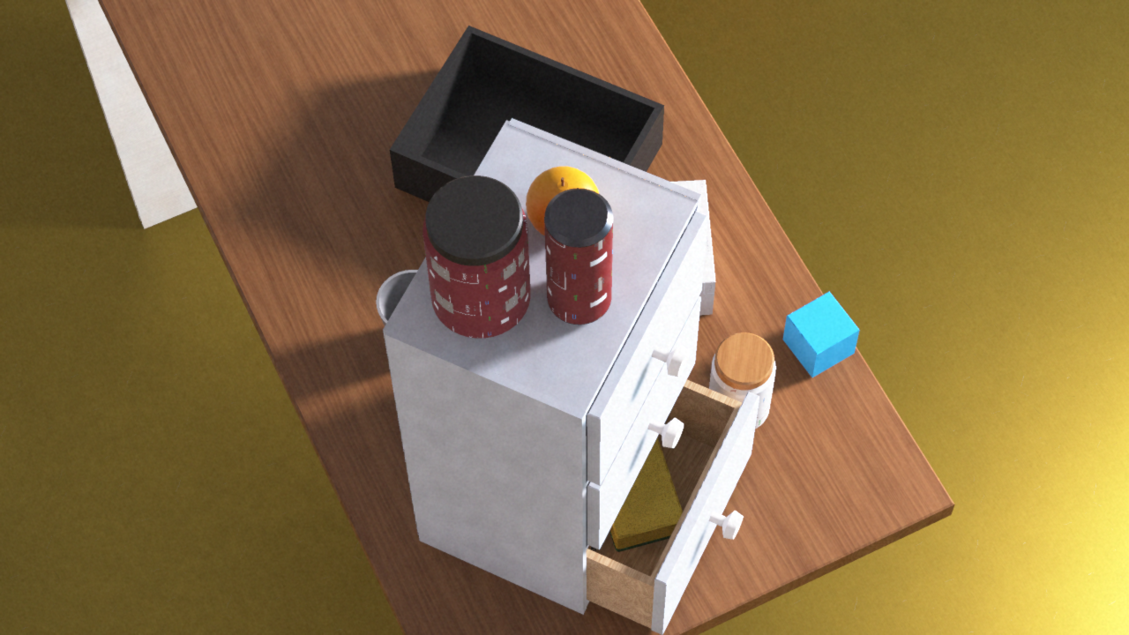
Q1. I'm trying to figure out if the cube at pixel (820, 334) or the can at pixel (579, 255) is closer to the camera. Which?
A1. Checking the cube at pixel (820, 334) against the can at pixel (579, 255), the one with less depth is the can.

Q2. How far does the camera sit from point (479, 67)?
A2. Seen from the camera, point (479, 67) lies at a depth of 8.1 feet.

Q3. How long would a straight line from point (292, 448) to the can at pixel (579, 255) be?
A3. The distance of point (292, 448) from the can at pixel (579, 255) is about 5.3 feet.

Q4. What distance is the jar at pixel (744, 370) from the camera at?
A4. The distance from the camera to the jar at pixel (744, 370) is 7.2 feet.

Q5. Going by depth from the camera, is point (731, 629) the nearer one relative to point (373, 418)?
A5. Nope

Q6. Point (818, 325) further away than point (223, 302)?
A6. Nope

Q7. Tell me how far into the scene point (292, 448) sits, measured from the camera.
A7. From the viewpoint of this photo, point (292, 448) is 10.7 feet away.

